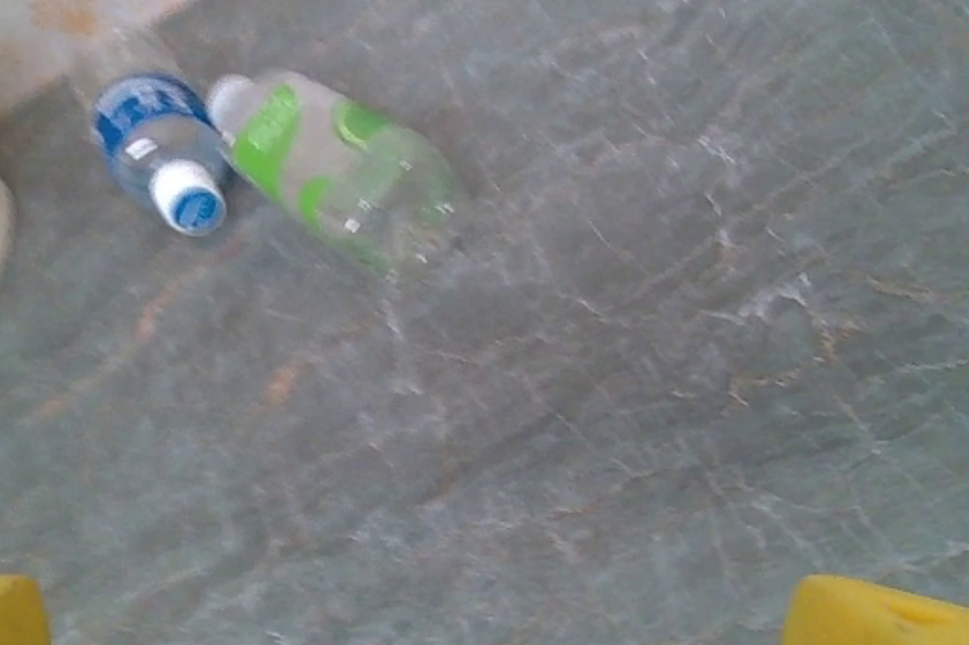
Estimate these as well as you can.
[request] If a robot misplaced the blue label near (133, 101) onto the bottle near (352, 173)'s location, which direction in the image fixes it, left or right?
[reply] left
[request] Looking from the camera, should the label 'the bottle near (352, 173) is on the right of the blue label near (133, 101)' be rejected?
[reply] no
